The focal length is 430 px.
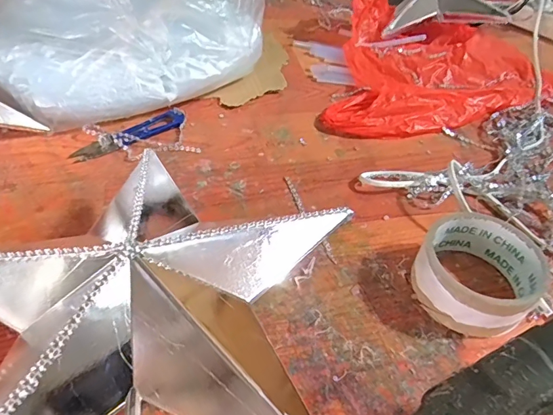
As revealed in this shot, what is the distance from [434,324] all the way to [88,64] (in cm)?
40.0

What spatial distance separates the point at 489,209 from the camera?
1.310 feet

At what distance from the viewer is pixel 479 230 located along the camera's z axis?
34.0 centimetres

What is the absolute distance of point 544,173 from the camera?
17.43 inches

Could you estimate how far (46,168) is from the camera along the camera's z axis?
0.41 meters

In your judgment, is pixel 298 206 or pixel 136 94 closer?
pixel 298 206

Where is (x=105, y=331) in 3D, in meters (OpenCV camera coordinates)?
(-0.078, 0.057, 0.196)

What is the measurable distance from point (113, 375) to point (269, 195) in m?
0.23

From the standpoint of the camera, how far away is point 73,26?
17.81 inches

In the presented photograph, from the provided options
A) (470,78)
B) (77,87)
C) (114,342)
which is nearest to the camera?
(114,342)

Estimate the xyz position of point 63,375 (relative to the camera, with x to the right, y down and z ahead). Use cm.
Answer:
(-9.1, 7.2, 18.4)

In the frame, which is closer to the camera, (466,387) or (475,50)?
(466,387)

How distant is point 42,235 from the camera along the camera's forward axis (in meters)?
0.35

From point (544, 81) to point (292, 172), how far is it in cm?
41.2

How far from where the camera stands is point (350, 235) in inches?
14.41

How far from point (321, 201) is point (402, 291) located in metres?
0.11

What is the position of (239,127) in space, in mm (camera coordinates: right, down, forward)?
(-41, -89, 475)

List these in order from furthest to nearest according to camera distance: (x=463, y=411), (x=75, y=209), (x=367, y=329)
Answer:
(x=75, y=209)
(x=367, y=329)
(x=463, y=411)

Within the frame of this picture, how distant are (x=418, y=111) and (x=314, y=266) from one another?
255 millimetres

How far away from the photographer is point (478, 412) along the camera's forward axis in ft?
0.48

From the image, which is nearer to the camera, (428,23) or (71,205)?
(71,205)

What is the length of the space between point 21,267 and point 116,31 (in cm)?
31.8

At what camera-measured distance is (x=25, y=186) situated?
38.9 cm
